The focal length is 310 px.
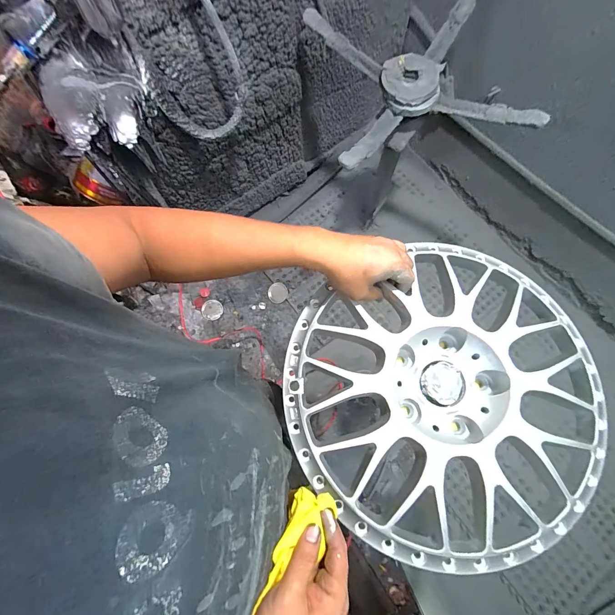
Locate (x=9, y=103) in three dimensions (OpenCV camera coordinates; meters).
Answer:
(-1.005, -0.689, 1.050)

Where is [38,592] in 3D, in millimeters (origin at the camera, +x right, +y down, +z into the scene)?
(-130, 138, 151)

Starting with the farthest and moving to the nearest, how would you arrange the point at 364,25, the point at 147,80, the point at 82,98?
the point at 364,25
the point at 147,80
the point at 82,98

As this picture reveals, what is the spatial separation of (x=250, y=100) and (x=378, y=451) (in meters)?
1.101

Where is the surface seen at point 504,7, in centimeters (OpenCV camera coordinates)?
(71.8, -109.4, 113.4)

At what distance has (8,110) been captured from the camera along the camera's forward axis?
41.89 inches

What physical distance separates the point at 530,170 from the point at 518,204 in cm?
17.2

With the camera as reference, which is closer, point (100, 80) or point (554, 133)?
point (100, 80)

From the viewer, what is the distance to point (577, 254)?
1.344m

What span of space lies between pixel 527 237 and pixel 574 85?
0.591m

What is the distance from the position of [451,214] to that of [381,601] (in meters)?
1.722

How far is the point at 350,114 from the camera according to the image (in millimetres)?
1497

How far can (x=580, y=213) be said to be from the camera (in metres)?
1.264

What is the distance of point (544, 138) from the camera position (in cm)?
122.9

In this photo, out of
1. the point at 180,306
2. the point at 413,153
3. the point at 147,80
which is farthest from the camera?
the point at 413,153

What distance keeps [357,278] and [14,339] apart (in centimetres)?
30.9

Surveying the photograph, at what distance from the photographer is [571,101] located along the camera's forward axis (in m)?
1.150

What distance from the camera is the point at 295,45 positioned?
1.011 metres

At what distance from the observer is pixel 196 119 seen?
92.9 cm

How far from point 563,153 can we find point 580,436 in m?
1.298

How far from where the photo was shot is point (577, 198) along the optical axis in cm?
124.8
